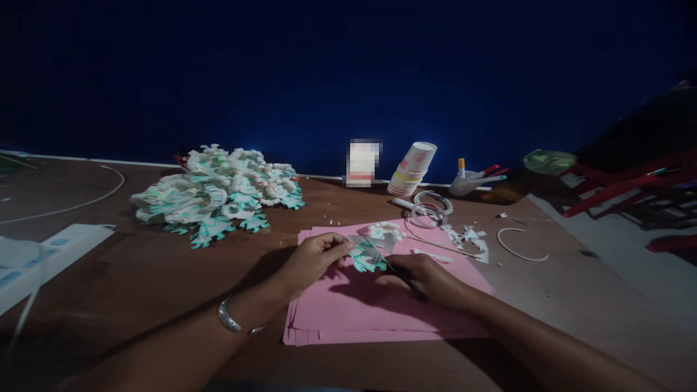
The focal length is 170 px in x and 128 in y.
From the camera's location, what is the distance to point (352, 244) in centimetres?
27.1

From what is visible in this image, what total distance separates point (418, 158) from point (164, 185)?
0.515m

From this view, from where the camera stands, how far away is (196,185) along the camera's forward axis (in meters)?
0.328

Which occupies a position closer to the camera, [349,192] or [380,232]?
[380,232]

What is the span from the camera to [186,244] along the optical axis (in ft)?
1.075

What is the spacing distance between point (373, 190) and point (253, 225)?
1.039 feet

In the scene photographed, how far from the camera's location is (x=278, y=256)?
31.9cm

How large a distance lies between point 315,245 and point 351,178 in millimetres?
298

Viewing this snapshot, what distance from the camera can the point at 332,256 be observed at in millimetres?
236

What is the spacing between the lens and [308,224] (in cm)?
38.1

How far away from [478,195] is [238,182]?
2.048 ft

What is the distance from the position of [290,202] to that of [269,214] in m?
0.059

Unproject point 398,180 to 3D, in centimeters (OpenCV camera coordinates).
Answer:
(14.7, -6.1, 45.1)

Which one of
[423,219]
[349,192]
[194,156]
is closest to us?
[194,156]

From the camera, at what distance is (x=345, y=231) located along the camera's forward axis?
14.61 inches

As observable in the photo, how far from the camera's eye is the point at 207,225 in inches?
13.20

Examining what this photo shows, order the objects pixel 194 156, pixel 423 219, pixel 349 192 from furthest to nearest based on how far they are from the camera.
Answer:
pixel 349 192 > pixel 423 219 > pixel 194 156

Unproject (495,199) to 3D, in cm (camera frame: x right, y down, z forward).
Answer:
(43.0, 0.5, 48.9)

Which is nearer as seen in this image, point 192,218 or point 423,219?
point 192,218

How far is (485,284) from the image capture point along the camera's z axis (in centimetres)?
30.6

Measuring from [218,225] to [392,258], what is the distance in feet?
1.095

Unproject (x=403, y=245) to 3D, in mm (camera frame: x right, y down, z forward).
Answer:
(126, 130, 356)

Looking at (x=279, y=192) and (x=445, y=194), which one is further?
(x=445, y=194)
